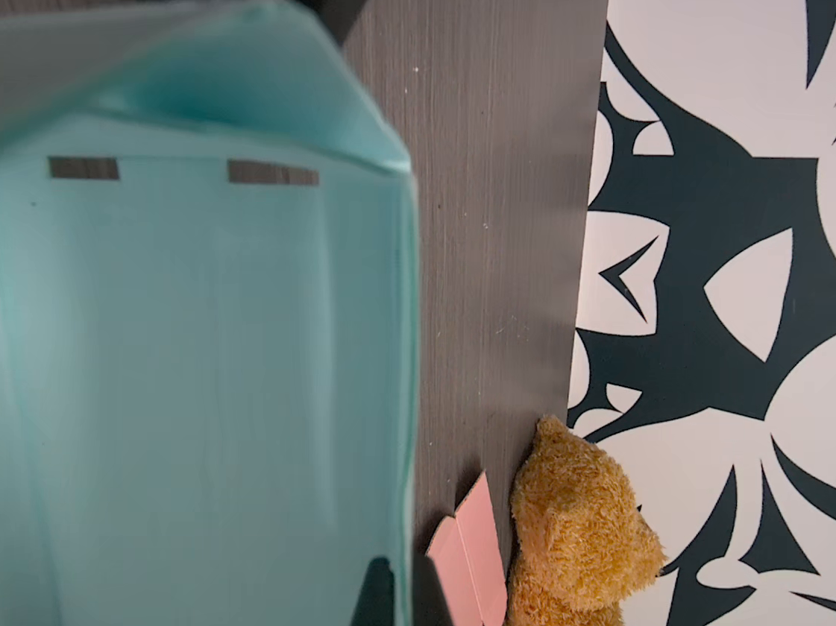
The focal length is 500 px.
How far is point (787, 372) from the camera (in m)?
0.467
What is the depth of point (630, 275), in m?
0.527
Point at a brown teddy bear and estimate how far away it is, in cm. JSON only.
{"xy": [590, 557], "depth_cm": 37.1}
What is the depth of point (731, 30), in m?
0.435
